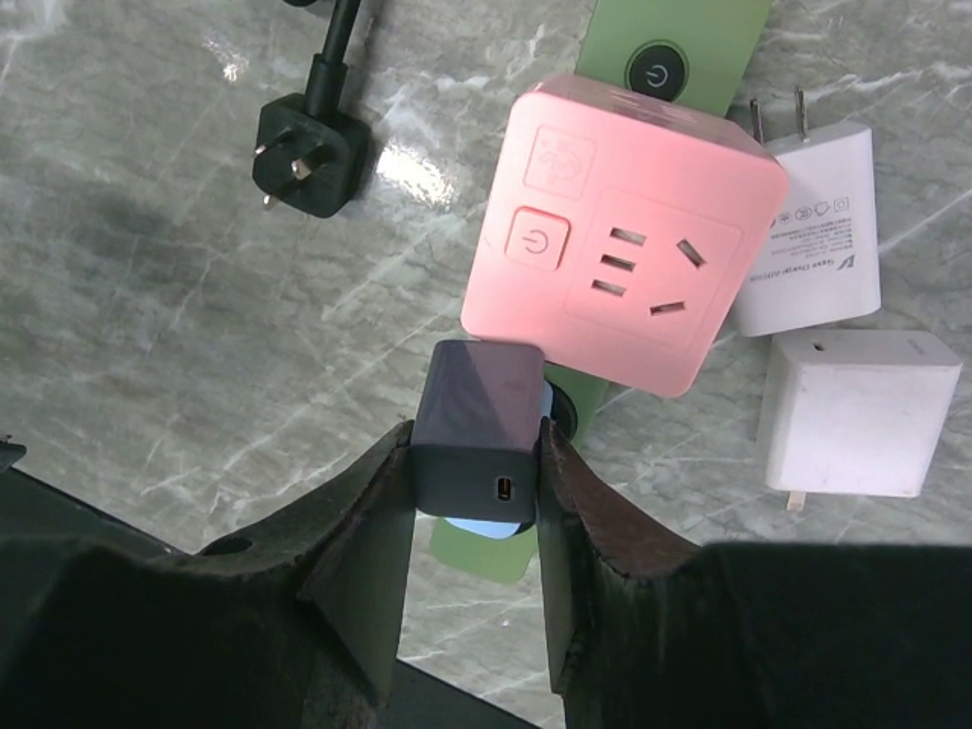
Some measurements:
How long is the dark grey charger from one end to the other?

4.4 centimeters.

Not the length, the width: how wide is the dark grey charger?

2.7 centimeters.

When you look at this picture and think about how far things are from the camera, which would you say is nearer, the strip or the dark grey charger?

The dark grey charger.

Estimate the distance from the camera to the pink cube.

13.1 centimeters.

